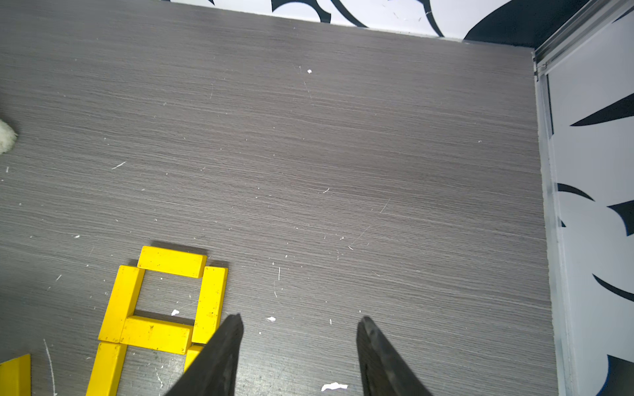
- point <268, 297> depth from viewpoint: 314 mm
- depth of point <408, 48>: 411 mm
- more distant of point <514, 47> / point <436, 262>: point <514, 47>
